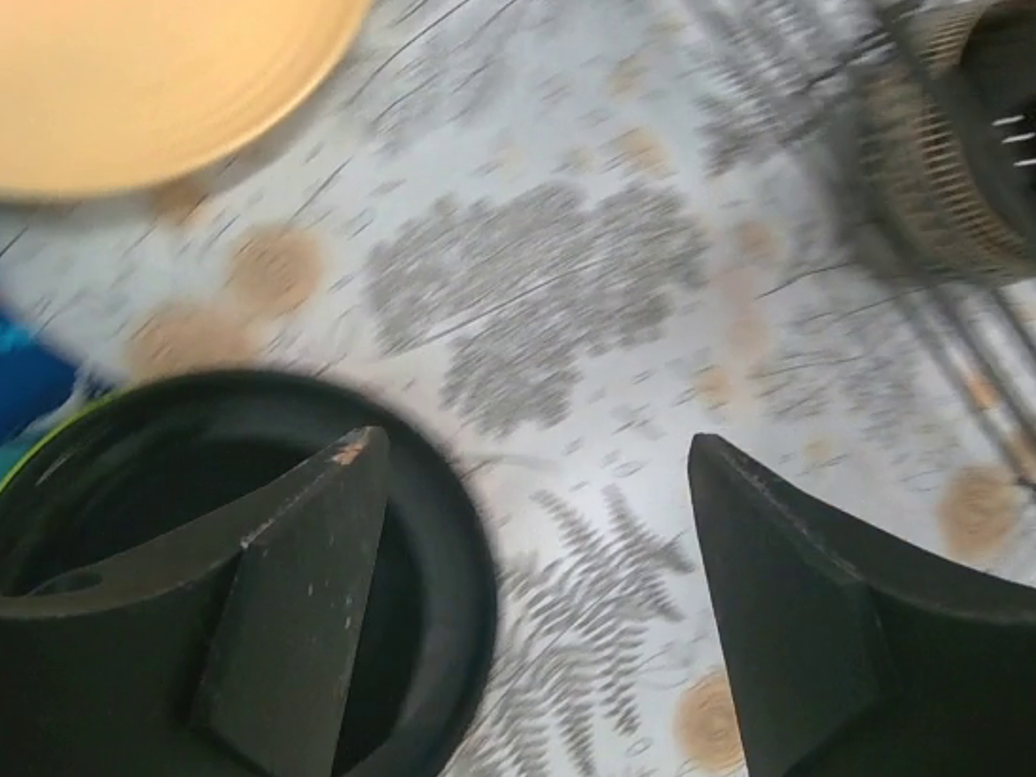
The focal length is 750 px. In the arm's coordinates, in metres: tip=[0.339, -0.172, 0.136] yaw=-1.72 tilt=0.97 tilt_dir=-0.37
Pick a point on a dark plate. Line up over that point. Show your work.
Dark plate: pixel (169, 451)
Where the gripper would land: (441, 429)
Offset right in the picture: about -0.084 m
Offset up in the picture: about -0.006 m
Picture right, in the arm's axes = (cos(yaw), sin(yaw)) = (cos(-1.72), sin(-1.72)) = (-0.149, -0.989)
Picture up, in the arm's axes = (-sin(yaw), cos(yaw)) = (0.989, -0.149)
Move = offset right * picture right + offset up * picture up = -0.084 * (-0.149, -0.989) + (-0.006) * (0.989, -0.149) = (0.007, 0.084) m
New position = tip + move = (0.339, -0.172) + (0.007, 0.084) = (0.346, -0.088) m
Distance to move = sqrt(0.007^2 + 0.084^2) = 0.084 m
Lined up before the move (within 0.02 m)? 0.084 >= 0.02, so no
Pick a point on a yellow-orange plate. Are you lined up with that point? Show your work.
Yellow-orange plate: pixel (135, 35)
Where the gripper would land: (441, 429)
Offset right in the picture: about -0.101 m
Offset up in the picture: about 0.125 m
Picture right, in the arm's axes = (cos(yaw), sin(yaw)) = (cos(-1.72), sin(-1.72)) = (-0.149, -0.989)
Picture up, in the arm's axes = (-sin(yaw), cos(yaw)) = (0.989, -0.149)
Move = offset right * picture right + offset up * picture up = -0.101 * (-0.149, -0.989) + 0.125 * (0.989, -0.149) = (0.139, 0.081) m
New position = tip + move = (0.339, -0.172) + (0.139, 0.081) = (0.478, -0.091) m
Distance to move = sqrt(0.139^2 + 0.081^2) = 0.161 m
Lined up (within 0.02 m)? 0.161 >= 0.02, so no
